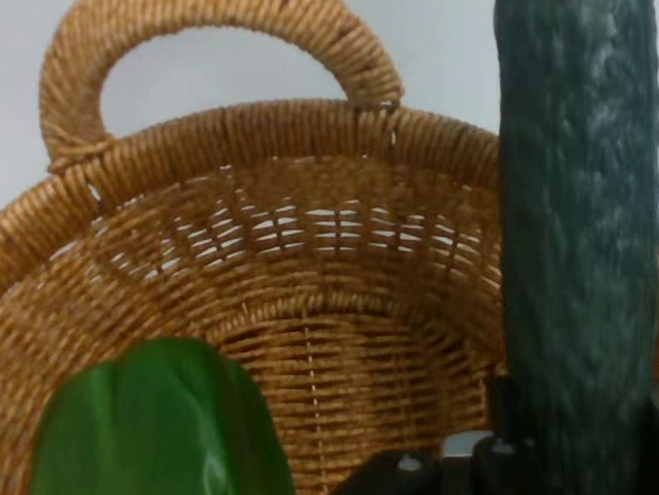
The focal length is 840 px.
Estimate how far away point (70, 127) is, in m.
0.256
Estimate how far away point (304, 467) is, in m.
0.295
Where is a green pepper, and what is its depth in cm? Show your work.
Location: (146, 474)
Edges: (32, 472), (290, 472)
Apparent span = 290 - 32 = 258 px
True span ≈ 7.7 cm
Distance = focal length × true span / apparent span = 840 × 7.7 / 258 = 25.1 cm
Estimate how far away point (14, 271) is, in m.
0.271
